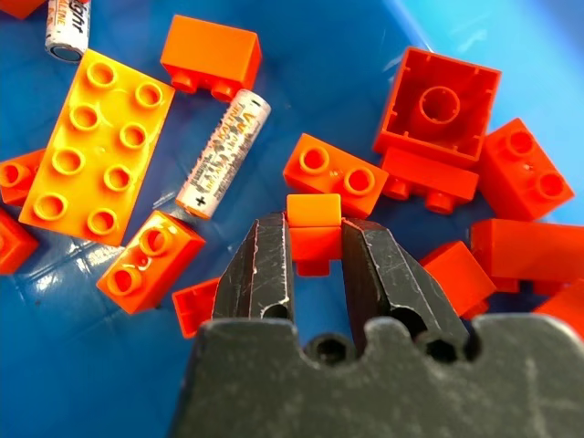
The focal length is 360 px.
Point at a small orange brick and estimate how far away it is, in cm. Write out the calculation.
Pixel: (312, 222)
Opposite edges: (287, 211), (340, 209)
Apparent size = √((340 − 287)² + (211 − 209)²) = 53 px
True size ≈ 1.6 cm
Distance from the camera = focal length × true size / apparent size = 360 × 1.6 / 53 = 10.9 cm
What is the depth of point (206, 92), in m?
0.14
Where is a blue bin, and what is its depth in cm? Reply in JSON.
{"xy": [383, 37], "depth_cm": 13.6}
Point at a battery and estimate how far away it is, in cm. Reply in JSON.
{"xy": [224, 153], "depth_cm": 12.5}
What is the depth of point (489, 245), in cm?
11.3
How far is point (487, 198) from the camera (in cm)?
12.7
